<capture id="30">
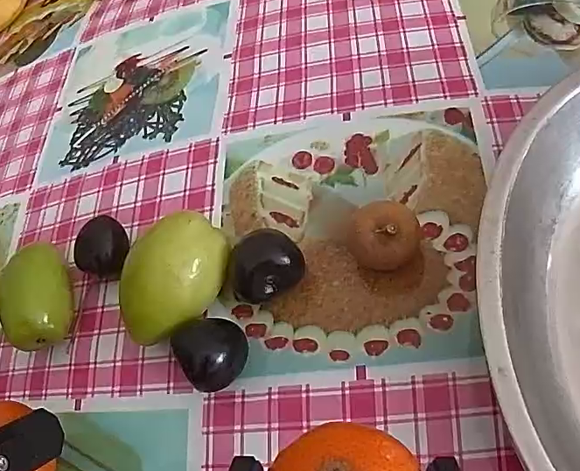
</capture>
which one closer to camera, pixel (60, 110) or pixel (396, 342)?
pixel (396, 342)
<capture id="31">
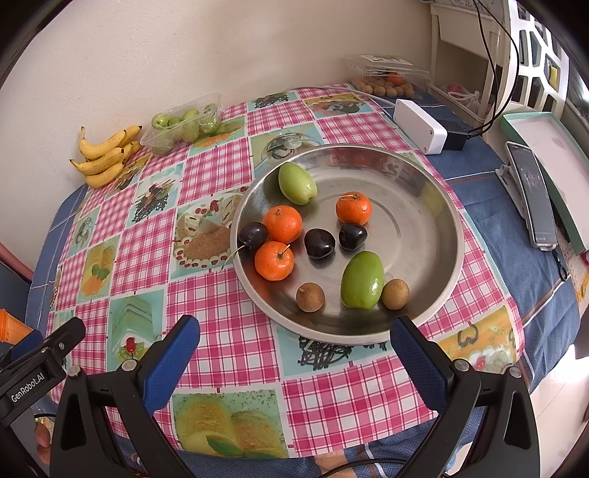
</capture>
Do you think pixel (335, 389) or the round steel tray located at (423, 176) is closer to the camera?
pixel (335, 389)
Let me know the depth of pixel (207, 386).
~17.4 cm
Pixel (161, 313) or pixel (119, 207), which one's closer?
pixel (161, 313)
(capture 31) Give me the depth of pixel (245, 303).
~21.1 cm
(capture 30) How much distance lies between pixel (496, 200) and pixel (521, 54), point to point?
~11.4 cm
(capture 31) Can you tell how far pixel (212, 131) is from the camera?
~38.1 cm
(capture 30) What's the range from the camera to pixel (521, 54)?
~23.5 cm
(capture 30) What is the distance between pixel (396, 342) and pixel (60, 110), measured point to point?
~25.4 cm
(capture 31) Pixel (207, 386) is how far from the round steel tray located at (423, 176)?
~31.2 cm
